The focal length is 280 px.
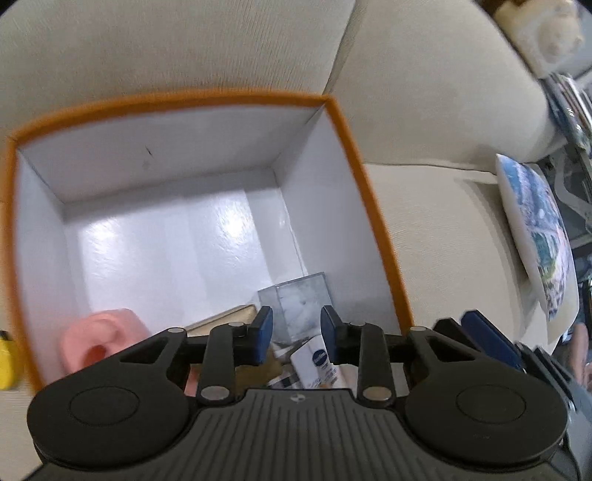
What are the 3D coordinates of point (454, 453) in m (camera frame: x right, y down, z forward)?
(0.030, 0.041, 0.035)

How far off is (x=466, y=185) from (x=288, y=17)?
0.45 metres

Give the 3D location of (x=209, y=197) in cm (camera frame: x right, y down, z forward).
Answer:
(-8.3, -4.4, 23.3)

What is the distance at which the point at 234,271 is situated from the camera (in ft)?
0.76

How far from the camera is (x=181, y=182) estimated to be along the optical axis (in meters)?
0.22

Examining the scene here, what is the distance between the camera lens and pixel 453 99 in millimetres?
316

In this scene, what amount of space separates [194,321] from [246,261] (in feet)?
0.23

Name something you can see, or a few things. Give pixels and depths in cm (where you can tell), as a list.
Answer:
- clear case [299,300]
- white bottle [315,363]
- pink block [99,337]
- orange-rimmed box [352,155]: 17.7 cm

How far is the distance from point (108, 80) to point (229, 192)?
153mm

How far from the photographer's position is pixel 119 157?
14.4cm

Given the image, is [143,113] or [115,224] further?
[115,224]

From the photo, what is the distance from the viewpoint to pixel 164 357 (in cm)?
7.1

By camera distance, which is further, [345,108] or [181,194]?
[345,108]

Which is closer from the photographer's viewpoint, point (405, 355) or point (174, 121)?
point (405, 355)

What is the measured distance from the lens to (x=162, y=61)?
155 millimetres

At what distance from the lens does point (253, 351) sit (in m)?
0.10

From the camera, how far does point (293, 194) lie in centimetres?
25.4

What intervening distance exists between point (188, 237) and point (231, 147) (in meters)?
0.09
